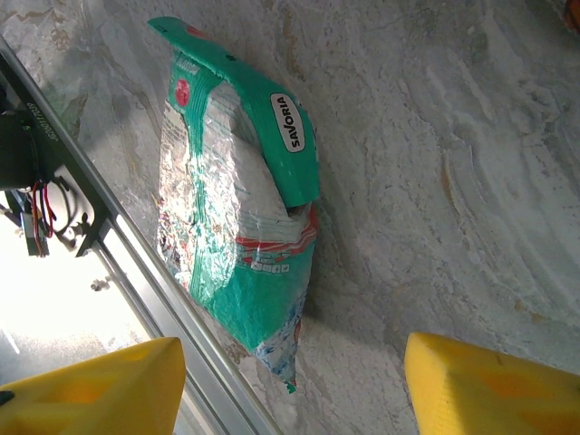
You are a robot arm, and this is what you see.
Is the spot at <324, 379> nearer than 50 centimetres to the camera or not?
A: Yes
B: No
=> A: Yes
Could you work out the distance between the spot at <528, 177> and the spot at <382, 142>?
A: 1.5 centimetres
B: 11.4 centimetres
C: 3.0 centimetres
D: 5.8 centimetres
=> D: 5.8 centimetres
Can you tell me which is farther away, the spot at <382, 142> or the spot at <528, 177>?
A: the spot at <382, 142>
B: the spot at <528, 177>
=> A: the spot at <382, 142>
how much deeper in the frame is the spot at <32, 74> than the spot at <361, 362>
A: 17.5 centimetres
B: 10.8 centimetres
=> B: 10.8 centimetres
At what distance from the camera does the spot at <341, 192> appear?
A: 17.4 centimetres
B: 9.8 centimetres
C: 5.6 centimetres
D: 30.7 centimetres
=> A: 17.4 centimetres
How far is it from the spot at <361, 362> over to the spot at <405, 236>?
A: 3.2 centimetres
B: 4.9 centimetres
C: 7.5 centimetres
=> C: 7.5 centimetres
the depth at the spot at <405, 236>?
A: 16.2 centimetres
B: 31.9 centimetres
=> A: 16.2 centimetres
